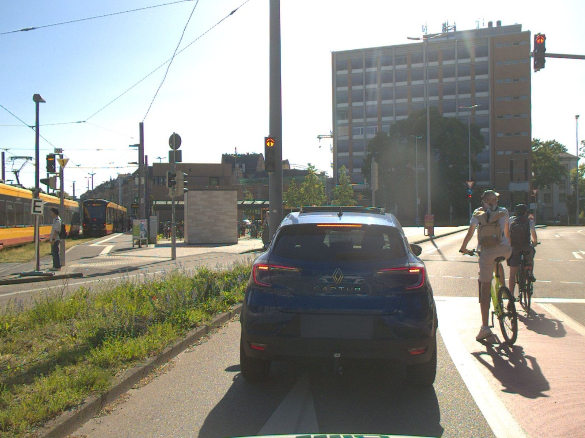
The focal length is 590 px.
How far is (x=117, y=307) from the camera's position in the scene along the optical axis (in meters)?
7.80

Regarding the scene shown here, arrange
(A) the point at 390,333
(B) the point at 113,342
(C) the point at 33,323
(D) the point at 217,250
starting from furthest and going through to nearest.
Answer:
(D) the point at 217,250 > (C) the point at 33,323 > (B) the point at 113,342 > (A) the point at 390,333

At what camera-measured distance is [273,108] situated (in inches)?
566

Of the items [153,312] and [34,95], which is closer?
[153,312]

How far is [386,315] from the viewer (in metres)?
4.81

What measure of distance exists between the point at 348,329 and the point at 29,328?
13.4 ft

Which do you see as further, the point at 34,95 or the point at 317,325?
the point at 34,95

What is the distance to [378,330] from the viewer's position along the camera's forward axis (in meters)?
4.89

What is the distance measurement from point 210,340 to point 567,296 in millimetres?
7511

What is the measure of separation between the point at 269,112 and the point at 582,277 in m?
8.79

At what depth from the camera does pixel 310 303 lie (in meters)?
4.96

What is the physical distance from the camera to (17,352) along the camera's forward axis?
6.07 meters

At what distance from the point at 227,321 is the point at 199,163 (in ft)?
205

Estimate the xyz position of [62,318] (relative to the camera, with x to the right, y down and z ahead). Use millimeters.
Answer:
(-2939, 1213, 7656)

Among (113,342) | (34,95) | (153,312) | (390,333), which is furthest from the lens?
(34,95)

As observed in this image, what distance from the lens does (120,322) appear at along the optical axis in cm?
641

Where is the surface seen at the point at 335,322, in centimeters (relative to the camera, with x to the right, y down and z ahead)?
(36, 84, 497)

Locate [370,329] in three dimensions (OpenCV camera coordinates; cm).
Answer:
(66, 88, 494)

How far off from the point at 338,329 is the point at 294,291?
0.50 metres

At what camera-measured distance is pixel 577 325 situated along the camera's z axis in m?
8.34

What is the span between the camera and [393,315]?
4879 millimetres

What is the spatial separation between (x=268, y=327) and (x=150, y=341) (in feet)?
6.32

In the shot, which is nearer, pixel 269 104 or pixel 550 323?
pixel 550 323
